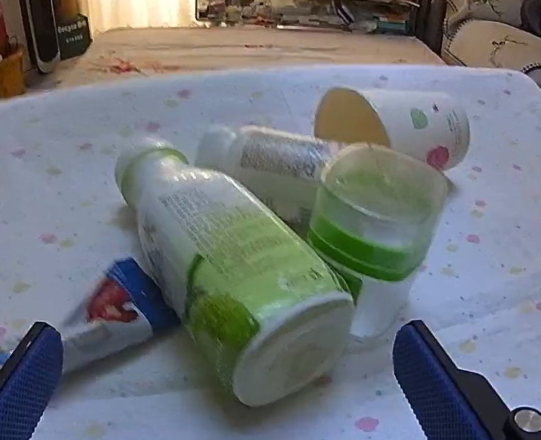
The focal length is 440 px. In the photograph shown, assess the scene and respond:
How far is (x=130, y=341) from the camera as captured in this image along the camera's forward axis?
168 mm

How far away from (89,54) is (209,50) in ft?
1.97

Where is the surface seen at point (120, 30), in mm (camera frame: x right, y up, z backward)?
(-831, 1084, -2223)

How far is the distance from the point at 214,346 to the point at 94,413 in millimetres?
62

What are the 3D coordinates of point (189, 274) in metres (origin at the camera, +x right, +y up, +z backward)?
(-0.028, -0.019, -0.150)

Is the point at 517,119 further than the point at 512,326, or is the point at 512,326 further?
the point at 517,119

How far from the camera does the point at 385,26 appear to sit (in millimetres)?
2265

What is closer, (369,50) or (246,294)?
(246,294)

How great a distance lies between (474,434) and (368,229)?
0.299 ft

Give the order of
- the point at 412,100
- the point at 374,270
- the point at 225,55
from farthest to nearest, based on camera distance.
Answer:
the point at 225,55 → the point at 412,100 → the point at 374,270

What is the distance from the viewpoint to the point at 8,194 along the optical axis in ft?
0.80

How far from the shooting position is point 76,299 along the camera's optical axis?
0.19 m

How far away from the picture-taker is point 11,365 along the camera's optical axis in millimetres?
81

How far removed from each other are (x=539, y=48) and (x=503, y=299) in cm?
174.5

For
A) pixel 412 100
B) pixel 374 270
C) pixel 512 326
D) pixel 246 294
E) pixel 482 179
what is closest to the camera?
pixel 246 294

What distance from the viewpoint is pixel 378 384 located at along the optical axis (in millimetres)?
173

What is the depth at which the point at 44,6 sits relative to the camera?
6.211 ft

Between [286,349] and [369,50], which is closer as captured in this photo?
[286,349]

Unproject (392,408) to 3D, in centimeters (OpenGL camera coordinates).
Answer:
(5.2, -7.7, -16.5)

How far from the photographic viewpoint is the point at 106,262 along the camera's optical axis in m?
0.21

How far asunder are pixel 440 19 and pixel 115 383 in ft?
7.93

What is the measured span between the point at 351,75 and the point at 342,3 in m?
2.25

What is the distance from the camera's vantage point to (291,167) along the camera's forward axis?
21.7 cm
